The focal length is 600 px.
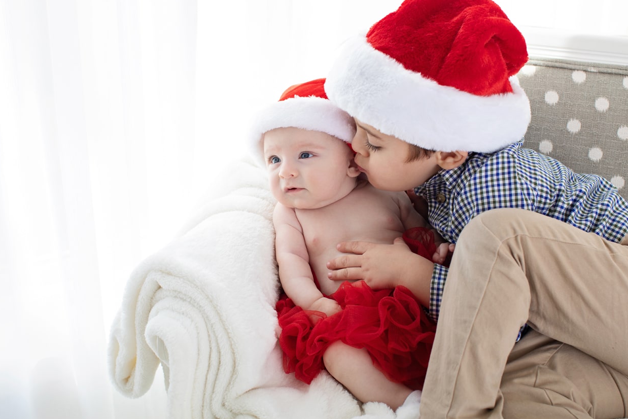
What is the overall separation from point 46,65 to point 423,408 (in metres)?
0.87

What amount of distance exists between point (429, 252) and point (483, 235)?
0.25 m

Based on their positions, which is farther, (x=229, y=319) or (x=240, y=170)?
(x=240, y=170)

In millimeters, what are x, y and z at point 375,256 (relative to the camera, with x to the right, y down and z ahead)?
(109, 83, 1060)

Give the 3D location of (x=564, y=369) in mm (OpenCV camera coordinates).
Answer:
(373, 238, 894)

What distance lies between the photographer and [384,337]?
96 cm

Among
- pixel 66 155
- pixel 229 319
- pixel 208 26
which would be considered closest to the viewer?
pixel 229 319

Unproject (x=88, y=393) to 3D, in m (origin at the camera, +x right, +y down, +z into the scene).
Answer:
(-0.48, 0.39, 1.29)

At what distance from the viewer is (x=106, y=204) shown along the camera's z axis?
1250 millimetres

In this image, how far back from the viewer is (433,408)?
0.81 m

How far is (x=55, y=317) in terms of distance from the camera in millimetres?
1249

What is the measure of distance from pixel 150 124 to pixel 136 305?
0.48 metres

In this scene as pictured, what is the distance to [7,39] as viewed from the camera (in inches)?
41.6

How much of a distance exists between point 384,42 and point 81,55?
22.6 inches

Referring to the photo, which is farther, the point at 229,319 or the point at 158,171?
the point at 158,171

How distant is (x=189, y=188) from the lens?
1.41 metres

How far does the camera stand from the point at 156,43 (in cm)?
125

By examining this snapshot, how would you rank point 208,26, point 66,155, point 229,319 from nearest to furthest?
point 229,319 → point 66,155 → point 208,26

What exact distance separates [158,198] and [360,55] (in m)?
0.61

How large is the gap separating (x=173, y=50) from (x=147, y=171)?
265 mm

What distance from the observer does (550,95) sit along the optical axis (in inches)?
48.8

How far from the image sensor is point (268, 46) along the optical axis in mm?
1455
